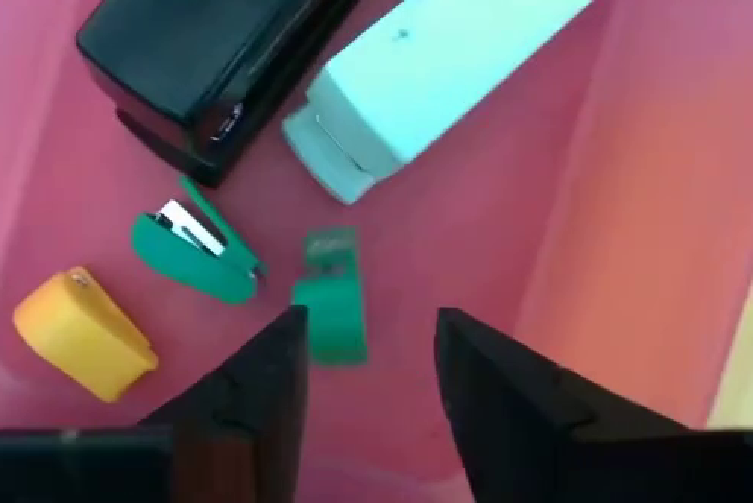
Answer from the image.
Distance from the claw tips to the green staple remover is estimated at 0.017 m.
